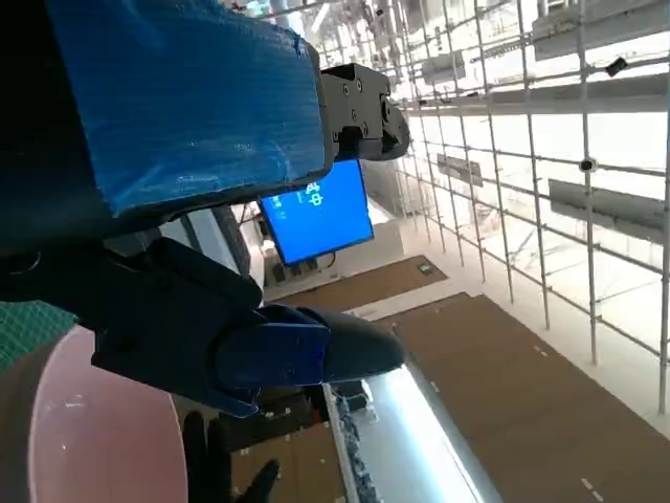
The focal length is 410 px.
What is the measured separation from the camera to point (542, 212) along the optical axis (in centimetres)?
333.6

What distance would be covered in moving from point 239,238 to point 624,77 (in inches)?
91.13

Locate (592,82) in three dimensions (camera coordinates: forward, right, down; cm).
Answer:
(243.3, 154.6, -102.9)

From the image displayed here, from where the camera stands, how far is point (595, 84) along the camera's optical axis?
2.425m

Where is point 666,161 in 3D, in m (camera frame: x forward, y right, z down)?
(2.203, 1.802, -0.500)

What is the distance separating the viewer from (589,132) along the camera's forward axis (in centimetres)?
263.1

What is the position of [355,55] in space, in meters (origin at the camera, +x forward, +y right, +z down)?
(4.882, 0.259, -2.377)

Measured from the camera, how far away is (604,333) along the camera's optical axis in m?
3.022

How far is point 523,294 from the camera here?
12.149 ft

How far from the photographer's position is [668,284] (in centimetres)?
245.5

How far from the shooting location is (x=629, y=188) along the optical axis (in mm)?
2498

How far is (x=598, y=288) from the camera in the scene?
304.2 cm

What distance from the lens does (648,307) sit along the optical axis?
8.761 ft
